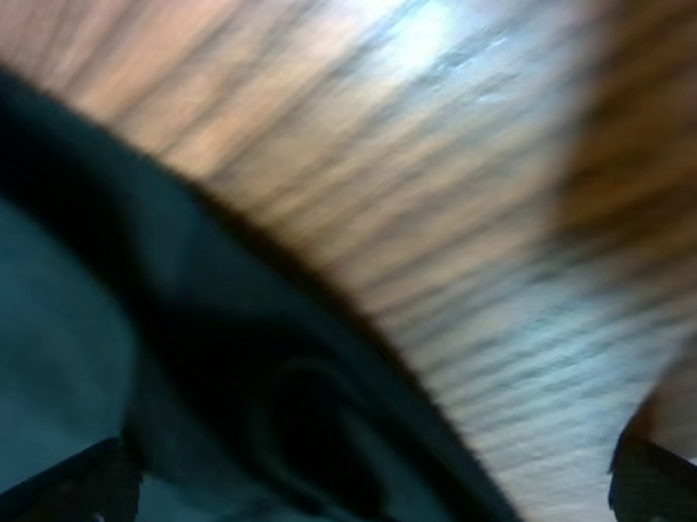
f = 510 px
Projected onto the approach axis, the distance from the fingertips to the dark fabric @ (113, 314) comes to 0.025 m.
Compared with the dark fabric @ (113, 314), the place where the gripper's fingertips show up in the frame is lower.
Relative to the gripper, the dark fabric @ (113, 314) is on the left.
